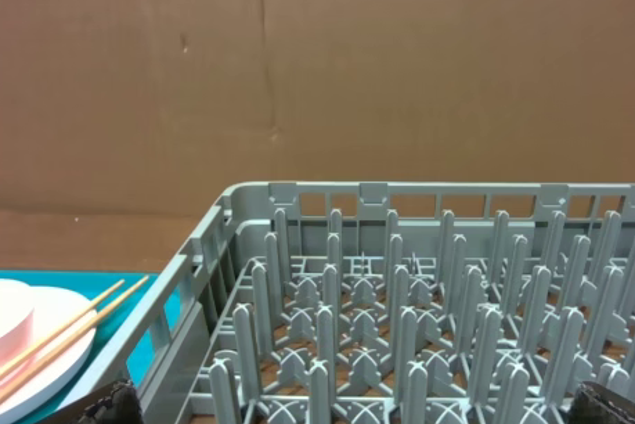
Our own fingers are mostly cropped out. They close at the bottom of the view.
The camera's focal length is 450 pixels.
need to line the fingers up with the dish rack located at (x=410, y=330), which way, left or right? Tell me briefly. Right.
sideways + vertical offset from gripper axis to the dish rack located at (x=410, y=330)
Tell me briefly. You'd move 3.6 centimetres to the right and 10.2 centimetres down.
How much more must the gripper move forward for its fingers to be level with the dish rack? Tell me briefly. About 16.8 centimetres along the axis.
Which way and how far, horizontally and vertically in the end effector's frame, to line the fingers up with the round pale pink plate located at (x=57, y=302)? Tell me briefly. Go 26.5 centimetres to the left and 14.4 centimetres down.
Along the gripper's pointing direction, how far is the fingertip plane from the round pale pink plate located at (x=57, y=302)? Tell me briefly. Around 26.4 centimetres to go.
